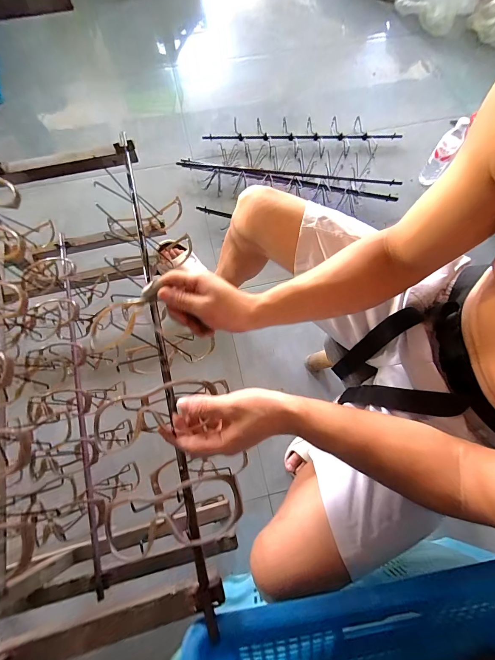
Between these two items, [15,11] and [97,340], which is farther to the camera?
[97,340]

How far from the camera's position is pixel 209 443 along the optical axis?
0.30m

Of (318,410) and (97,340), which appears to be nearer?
(318,410)

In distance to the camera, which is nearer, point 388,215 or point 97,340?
point 97,340

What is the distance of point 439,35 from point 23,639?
2162mm

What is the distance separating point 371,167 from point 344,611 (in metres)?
1.10

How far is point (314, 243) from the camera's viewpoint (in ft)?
1.50

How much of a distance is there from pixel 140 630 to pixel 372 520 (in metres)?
0.29

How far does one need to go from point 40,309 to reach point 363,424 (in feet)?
1.96

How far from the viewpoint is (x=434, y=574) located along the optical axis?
1.120ft

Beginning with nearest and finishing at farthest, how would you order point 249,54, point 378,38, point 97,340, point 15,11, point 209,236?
point 15,11 → point 97,340 → point 209,236 → point 249,54 → point 378,38

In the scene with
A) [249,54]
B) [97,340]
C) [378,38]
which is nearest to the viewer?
[97,340]

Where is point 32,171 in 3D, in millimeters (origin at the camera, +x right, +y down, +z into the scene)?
(-375, -277, 529)

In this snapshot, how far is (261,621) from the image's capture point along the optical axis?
0.32 meters

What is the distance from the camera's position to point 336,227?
1.466ft

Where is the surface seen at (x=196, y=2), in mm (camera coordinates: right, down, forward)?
(-252, -1626, 1484)

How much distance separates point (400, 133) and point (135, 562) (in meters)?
1.44

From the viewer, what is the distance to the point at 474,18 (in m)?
1.24

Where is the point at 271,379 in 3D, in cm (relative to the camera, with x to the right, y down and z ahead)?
(7.1, 13.9, 85.2)

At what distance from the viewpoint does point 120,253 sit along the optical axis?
768 mm

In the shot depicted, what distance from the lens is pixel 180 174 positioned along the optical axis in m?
0.98

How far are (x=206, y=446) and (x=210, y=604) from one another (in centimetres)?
17.2

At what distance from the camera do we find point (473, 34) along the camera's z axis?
4.110 ft
